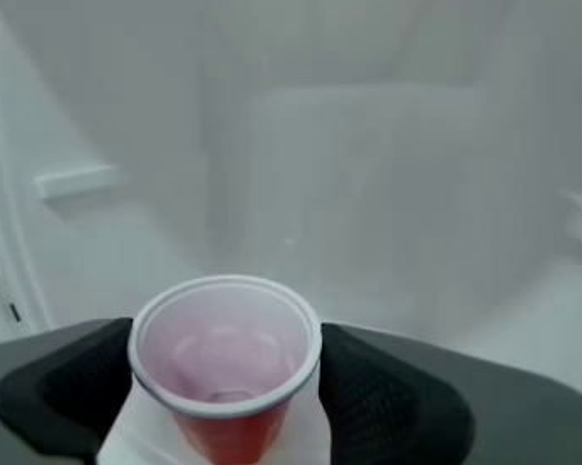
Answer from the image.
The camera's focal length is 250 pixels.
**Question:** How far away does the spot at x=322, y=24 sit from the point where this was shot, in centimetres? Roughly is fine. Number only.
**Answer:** 26

